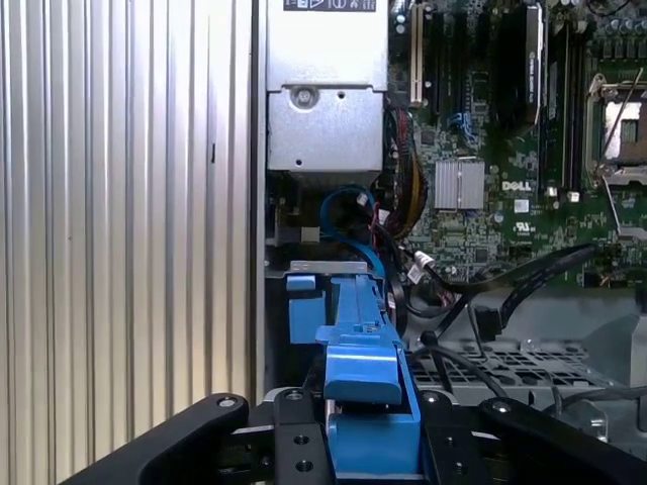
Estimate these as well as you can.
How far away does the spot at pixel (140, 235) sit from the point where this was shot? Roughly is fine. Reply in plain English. Approximately 15 inches.
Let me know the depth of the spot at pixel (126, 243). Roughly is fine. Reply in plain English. 15 inches or so.
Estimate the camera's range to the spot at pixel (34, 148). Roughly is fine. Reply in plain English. Depth: 15 inches.
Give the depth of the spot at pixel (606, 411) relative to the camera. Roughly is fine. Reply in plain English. Depth: 11 inches.
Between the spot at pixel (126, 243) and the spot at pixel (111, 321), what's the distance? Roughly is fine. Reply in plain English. It comes to 3 inches.
